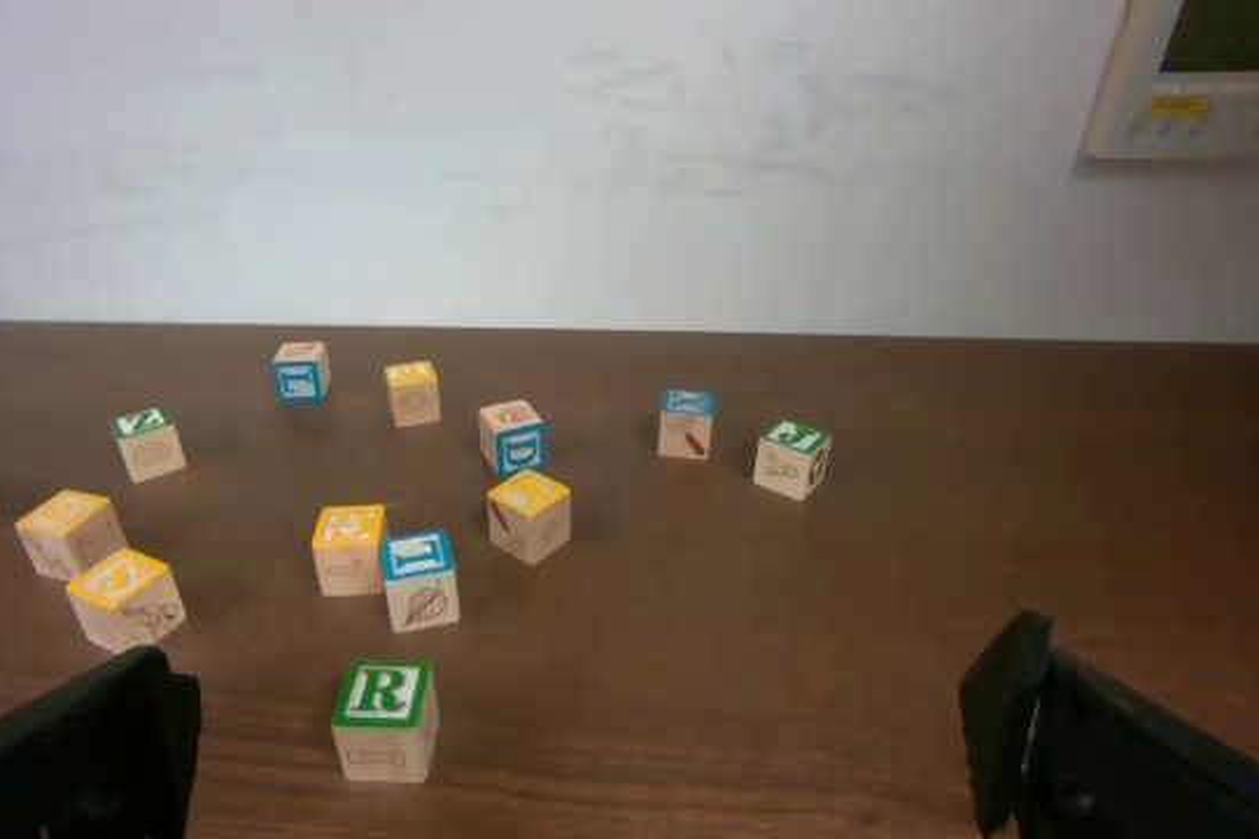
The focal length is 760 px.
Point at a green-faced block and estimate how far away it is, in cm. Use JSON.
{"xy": [381, 702], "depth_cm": 26.6}
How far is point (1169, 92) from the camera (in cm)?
50.0
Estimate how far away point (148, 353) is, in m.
0.603
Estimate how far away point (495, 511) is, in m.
0.377
